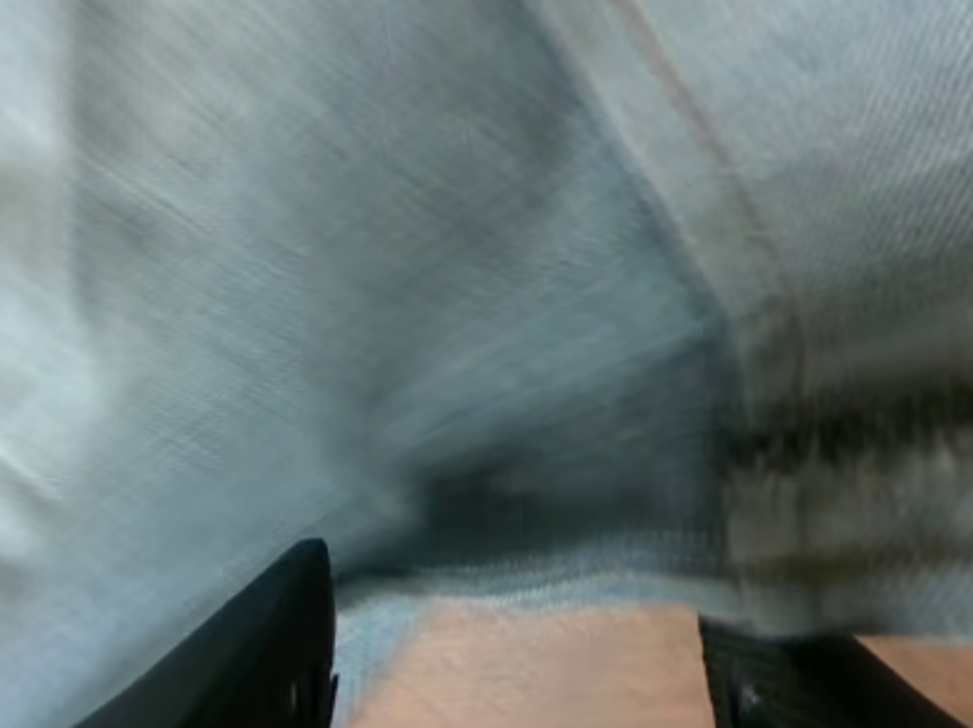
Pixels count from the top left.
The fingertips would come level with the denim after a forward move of 1.0 inches.
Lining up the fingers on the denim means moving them 0.1 inches to the left and 1.5 inches up.
